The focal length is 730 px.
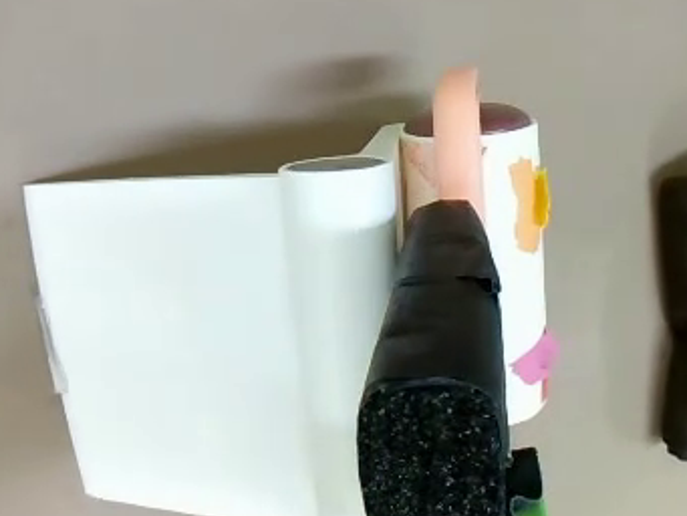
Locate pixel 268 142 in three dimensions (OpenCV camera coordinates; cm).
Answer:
(-2.5, -3.8, 23.7)

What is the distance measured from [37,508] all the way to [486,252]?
6.78 inches

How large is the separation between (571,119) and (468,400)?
0.791 ft

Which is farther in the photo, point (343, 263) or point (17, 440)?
point (17, 440)

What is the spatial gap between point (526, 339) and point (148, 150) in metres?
0.127

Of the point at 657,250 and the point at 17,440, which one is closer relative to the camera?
the point at 17,440

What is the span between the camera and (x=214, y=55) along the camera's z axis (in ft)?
0.729

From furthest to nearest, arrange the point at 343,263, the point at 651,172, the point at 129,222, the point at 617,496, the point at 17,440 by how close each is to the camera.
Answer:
1. the point at 617,496
2. the point at 651,172
3. the point at 17,440
4. the point at 129,222
5. the point at 343,263

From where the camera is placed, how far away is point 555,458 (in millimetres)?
342

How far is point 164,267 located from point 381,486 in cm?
11.1

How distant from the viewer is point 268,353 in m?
0.184

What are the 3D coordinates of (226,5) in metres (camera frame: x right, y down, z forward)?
(-0.038, -0.080, 0.221)

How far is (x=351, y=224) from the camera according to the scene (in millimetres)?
157

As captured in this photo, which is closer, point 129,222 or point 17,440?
point 129,222

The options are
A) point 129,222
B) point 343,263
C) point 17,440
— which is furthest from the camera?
point 17,440

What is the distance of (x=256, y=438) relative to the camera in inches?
7.59

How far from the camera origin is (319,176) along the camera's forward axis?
15.4 centimetres

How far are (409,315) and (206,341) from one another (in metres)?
0.093

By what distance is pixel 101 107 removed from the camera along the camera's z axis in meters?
0.208

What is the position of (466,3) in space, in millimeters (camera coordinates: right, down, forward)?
(46, -98, 266)

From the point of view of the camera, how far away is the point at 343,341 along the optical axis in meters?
0.164

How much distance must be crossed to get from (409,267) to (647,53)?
0.254 meters

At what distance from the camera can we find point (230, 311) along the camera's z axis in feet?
0.609
